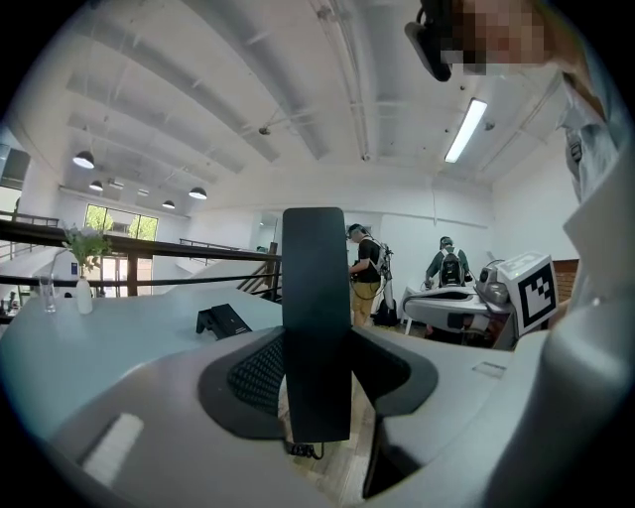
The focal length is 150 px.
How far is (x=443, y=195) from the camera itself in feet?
7.90

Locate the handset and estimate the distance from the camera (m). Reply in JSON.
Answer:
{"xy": [316, 317], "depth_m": 0.094}

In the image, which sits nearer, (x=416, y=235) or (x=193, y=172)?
(x=416, y=235)

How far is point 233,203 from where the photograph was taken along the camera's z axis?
4300 mm

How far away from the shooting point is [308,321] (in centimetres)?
9.4

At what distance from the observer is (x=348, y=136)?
2.55m

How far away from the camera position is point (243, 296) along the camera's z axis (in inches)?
35.45

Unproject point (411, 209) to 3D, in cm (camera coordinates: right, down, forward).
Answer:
(187.6, -89.0, 262.7)

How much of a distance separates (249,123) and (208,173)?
2.79 meters

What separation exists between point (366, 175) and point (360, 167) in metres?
0.26

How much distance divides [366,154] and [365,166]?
323 millimetres

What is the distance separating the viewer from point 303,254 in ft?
0.33

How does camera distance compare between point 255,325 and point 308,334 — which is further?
point 255,325

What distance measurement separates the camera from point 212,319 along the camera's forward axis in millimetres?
396

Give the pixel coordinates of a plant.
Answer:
[85, 244]

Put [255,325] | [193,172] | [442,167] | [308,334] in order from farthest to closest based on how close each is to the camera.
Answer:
[193,172] → [442,167] → [255,325] → [308,334]

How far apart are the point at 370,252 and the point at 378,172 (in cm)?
225.5

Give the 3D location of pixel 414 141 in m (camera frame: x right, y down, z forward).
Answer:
(1.821, -2.120, 2.110)

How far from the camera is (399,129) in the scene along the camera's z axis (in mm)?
1978
